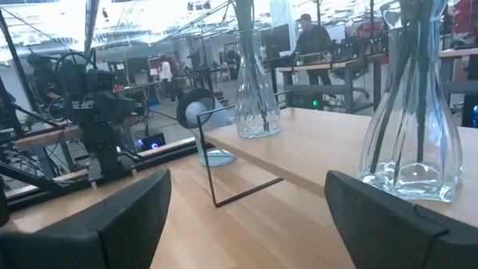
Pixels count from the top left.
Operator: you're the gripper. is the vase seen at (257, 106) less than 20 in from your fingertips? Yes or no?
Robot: yes
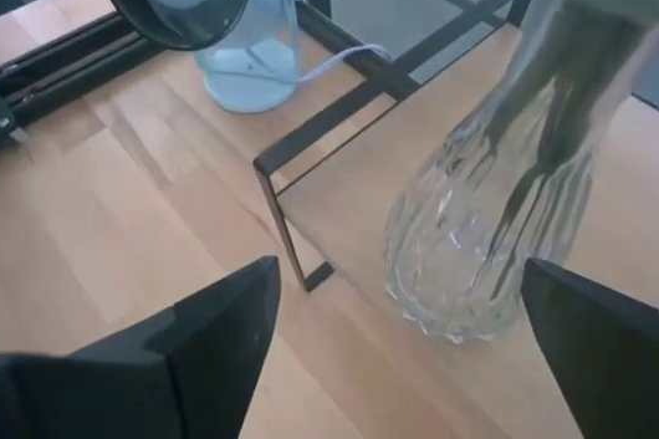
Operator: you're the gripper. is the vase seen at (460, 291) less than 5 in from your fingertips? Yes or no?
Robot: yes
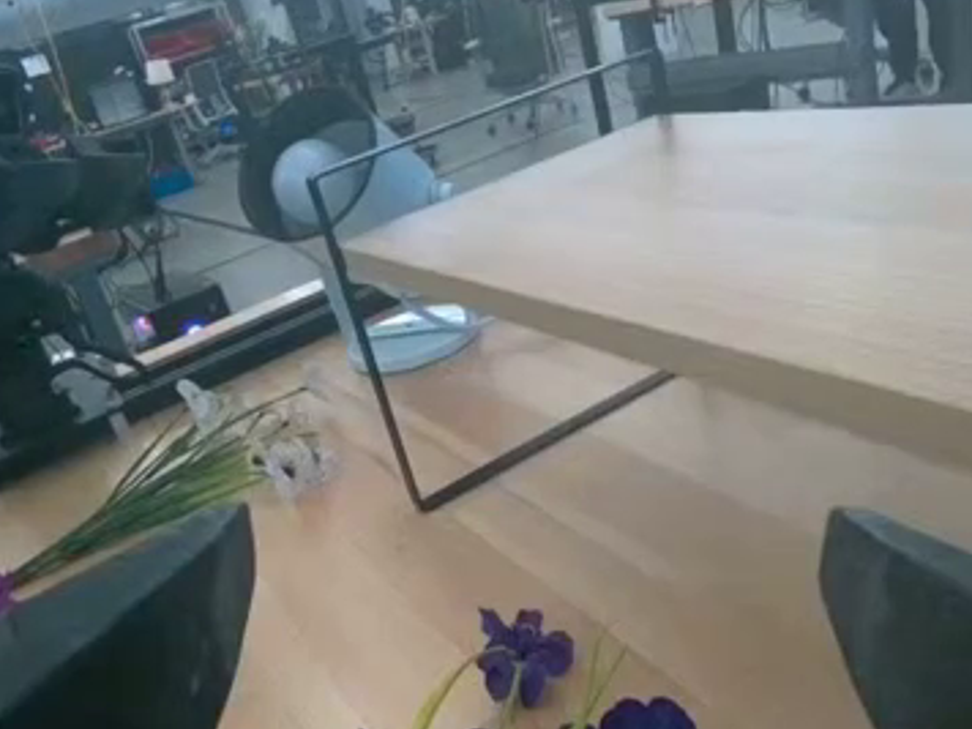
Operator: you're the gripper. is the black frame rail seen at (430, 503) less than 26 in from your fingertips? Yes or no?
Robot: yes
